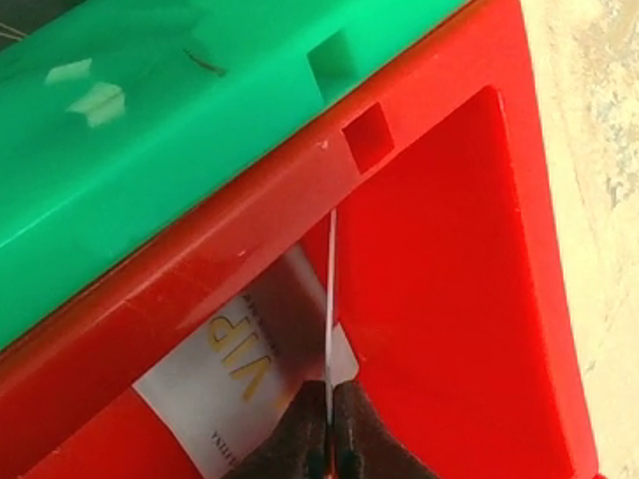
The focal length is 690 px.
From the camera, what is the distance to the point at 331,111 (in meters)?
0.08

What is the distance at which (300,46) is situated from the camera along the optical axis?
76 millimetres

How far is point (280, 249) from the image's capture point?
0.259ft

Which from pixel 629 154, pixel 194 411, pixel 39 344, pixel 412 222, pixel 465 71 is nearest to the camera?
pixel 39 344

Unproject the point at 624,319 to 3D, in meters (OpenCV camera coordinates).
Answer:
(0.148, 0.039, 0.330)

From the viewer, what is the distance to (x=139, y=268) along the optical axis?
0.226 ft

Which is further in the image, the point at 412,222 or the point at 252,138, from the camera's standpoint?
the point at 412,222

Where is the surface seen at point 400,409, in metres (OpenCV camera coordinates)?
(0.022, 0.047, 0.186)

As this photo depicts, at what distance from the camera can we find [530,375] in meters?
0.14

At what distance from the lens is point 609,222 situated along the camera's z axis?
29.9cm

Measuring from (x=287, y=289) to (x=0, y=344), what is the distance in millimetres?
113

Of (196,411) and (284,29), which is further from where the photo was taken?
(196,411)

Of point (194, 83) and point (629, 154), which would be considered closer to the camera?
point (194, 83)

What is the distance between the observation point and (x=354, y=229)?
155 mm

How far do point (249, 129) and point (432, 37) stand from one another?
3.0 centimetres

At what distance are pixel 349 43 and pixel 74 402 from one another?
4.9cm

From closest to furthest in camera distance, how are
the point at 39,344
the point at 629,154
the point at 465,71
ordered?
1. the point at 39,344
2. the point at 465,71
3. the point at 629,154

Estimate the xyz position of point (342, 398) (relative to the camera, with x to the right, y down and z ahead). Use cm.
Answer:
(0.4, 3.0, 12.7)

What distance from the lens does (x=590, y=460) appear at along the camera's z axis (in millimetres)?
155

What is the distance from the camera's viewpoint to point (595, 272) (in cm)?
30.1

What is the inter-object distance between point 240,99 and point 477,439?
124 millimetres

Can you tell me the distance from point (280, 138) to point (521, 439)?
4.47 inches

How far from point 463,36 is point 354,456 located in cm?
5.9
